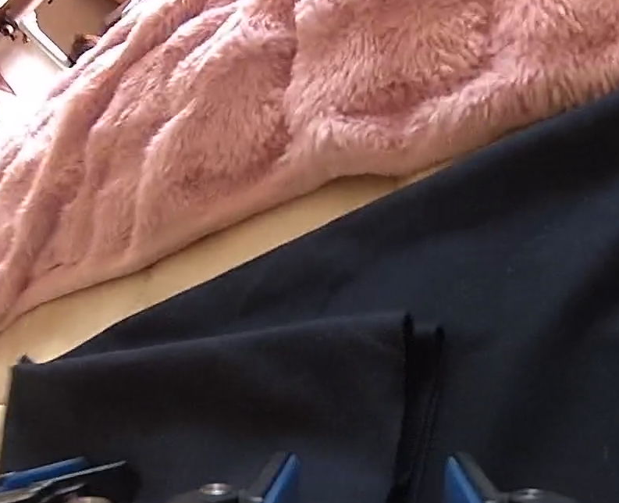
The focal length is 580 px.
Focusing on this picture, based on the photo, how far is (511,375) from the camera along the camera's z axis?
17.1 cm

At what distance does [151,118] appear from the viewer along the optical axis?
1.371 feet

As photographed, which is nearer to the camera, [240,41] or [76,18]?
[240,41]

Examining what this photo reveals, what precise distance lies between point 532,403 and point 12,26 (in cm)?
176.1

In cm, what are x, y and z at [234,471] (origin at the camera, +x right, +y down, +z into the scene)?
(-2.9, 7.9, 20.1)

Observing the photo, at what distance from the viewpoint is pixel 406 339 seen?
0.648 feet

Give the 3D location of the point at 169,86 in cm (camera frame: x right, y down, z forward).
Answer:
(-10.2, -12.1, 40.6)

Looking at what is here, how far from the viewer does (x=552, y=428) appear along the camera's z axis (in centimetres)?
15.1

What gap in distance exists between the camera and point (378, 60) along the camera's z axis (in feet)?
0.98

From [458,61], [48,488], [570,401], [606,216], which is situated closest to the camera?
[570,401]

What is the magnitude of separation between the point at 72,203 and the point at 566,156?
1.291ft

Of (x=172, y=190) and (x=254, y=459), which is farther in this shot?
(x=172, y=190)

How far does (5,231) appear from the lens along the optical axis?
52.9cm

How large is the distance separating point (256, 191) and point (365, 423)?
0.601 ft

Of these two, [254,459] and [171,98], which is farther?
[171,98]

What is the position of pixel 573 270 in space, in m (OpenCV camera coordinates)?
(0.086, 0.005, 0.178)

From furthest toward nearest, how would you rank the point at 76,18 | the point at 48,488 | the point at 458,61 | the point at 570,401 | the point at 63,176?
the point at 76,18 > the point at 63,176 > the point at 458,61 > the point at 48,488 > the point at 570,401

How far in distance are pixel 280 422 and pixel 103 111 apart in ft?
1.19

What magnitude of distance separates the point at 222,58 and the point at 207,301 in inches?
6.40

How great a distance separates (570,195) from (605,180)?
1.4cm

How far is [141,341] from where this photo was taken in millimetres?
322

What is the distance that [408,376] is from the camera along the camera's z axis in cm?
19.2

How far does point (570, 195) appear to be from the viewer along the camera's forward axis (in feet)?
0.65
